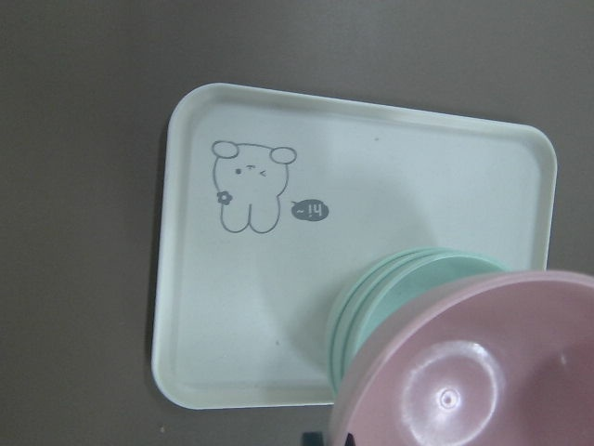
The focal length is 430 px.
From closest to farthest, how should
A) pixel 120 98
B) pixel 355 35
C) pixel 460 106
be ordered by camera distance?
pixel 120 98 → pixel 355 35 → pixel 460 106

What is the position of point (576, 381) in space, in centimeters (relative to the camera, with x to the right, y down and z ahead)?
(13.5, 7.5, 20.8)

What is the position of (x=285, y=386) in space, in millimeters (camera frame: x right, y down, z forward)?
(-9, 120, 322)

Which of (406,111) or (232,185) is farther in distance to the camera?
(406,111)

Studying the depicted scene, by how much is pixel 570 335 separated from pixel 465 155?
0.578ft

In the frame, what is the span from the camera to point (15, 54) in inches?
10.43

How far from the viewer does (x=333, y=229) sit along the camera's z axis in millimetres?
322

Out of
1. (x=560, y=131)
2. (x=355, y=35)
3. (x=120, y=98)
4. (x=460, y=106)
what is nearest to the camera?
(x=120, y=98)

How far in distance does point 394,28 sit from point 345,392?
0.882 feet

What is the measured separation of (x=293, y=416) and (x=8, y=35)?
1.050ft

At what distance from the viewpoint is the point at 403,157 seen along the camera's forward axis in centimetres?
33.1

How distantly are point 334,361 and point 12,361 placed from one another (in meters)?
0.21

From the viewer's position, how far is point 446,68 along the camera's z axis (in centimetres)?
33.6

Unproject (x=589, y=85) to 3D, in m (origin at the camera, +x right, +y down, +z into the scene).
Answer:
(0.252, -0.120, 0.370)

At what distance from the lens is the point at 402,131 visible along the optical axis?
32.9 cm

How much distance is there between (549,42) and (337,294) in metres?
0.27

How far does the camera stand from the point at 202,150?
295 mm

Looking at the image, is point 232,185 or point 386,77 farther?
point 386,77

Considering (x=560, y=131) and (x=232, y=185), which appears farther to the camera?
(x=560, y=131)

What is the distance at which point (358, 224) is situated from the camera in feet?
1.07

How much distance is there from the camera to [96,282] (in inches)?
11.25

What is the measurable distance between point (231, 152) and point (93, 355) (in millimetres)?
165

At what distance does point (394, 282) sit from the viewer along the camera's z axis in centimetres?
26.8
